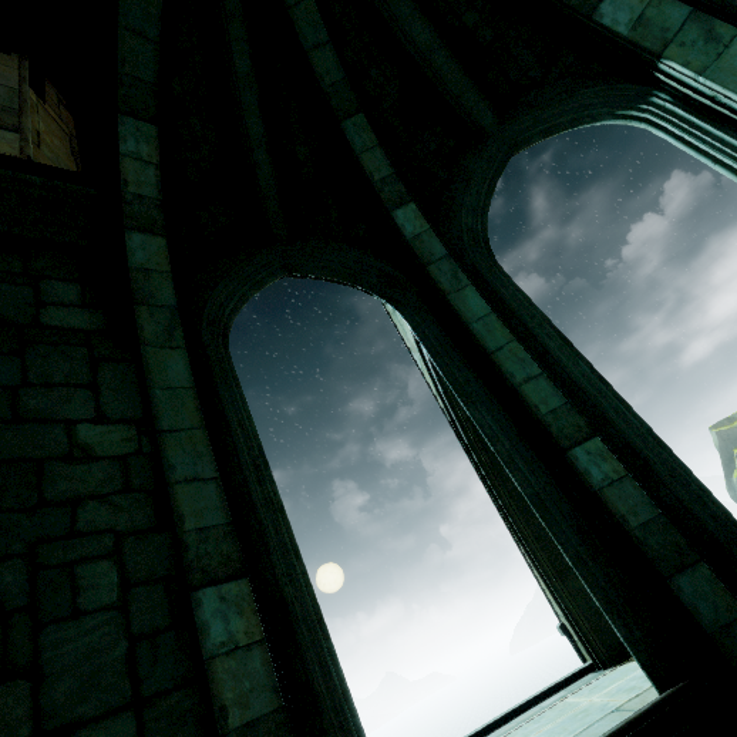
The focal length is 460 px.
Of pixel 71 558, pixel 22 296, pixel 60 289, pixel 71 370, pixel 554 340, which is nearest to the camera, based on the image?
pixel 71 558

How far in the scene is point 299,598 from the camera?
3337 mm

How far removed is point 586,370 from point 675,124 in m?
2.82

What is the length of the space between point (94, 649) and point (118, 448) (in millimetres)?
1337

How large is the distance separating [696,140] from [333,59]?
415 cm

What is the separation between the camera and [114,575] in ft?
8.87

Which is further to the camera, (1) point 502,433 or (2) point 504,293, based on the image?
(2) point 504,293

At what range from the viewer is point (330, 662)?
314cm

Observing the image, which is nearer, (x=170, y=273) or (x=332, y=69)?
(x=170, y=273)

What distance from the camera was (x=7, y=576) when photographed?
8.10 ft

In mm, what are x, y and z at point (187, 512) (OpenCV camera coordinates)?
(-1253, 1008, 3122)

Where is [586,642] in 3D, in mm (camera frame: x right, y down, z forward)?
(2941, 3695, 5925)

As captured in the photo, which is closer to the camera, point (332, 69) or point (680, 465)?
point (680, 465)

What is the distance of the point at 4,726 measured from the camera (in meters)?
2.06

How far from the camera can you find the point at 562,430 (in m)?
4.14

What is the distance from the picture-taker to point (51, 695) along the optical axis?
2.20 meters

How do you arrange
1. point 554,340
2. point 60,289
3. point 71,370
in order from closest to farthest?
point 71,370
point 60,289
point 554,340

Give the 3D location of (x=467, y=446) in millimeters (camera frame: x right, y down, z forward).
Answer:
(1554, 1233, 7060)

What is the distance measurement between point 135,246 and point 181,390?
166cm

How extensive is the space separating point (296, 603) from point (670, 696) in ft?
9.16

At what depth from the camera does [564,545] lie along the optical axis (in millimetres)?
3937

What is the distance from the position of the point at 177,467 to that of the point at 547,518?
10.5 ft

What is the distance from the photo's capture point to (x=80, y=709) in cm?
221
